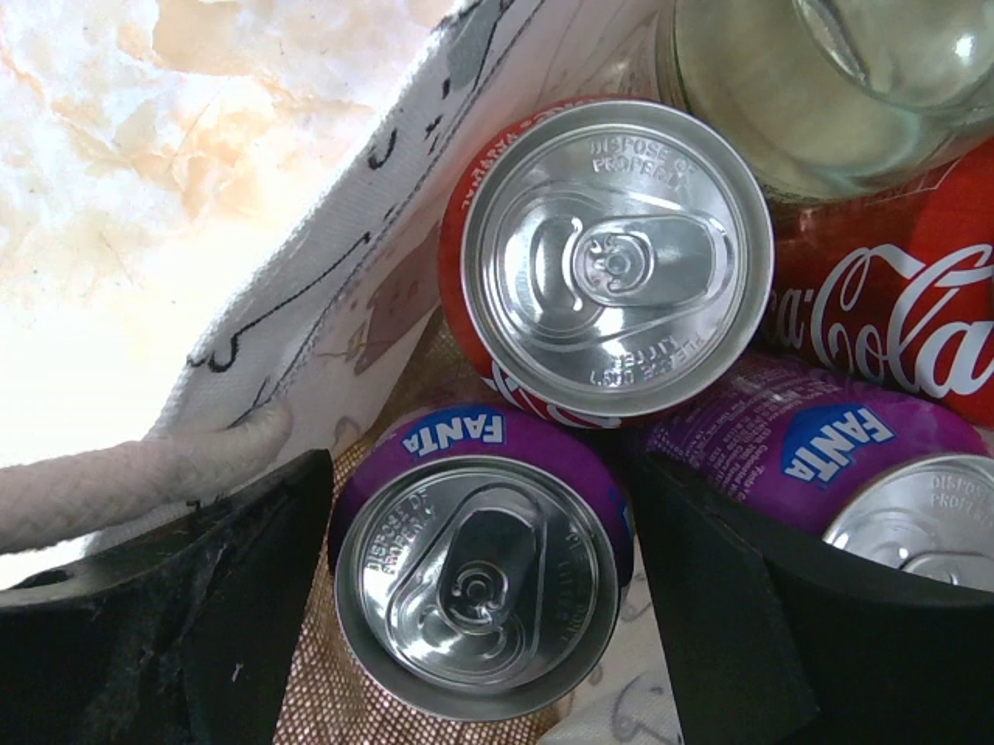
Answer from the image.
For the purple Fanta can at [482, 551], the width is 5.7 cm.
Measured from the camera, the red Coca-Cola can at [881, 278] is 11.9 cm away.
